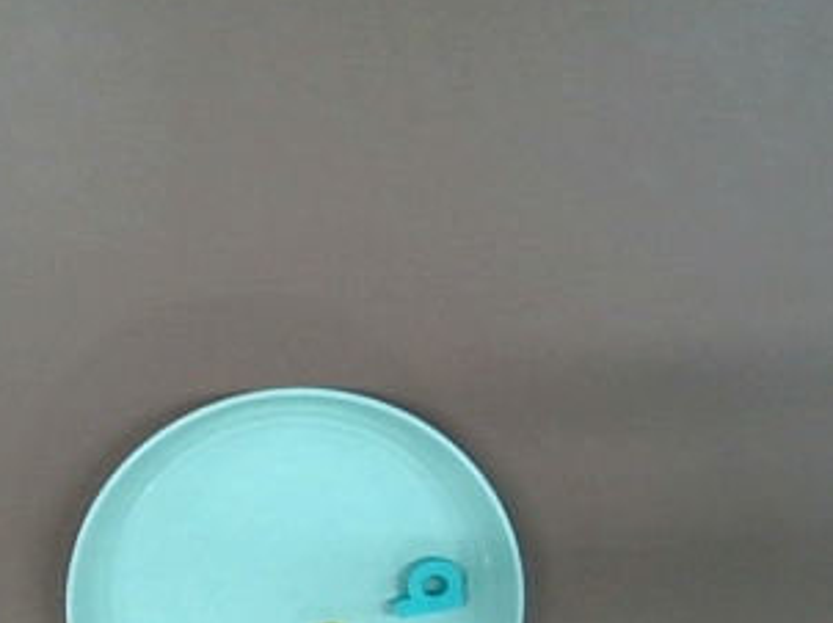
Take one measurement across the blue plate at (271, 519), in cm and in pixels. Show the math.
Real span ~ 19.7 cm
Opposite edges: (67, 602), (522, 602)
Span in the image = 522 - 67 = 455 px
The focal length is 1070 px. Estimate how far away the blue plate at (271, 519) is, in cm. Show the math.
Distance from the camera = focal length * real span / span in the image = 1070 * 19.7 / 455 = 46.3 cm
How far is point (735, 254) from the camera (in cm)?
45.1
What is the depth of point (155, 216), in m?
0.444
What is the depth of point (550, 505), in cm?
47.8
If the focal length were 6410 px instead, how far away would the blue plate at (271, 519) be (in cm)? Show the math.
Distance from the camera = focal length * real span / span in the image = 6410 * 19.7 / 455 = 277.5 cm
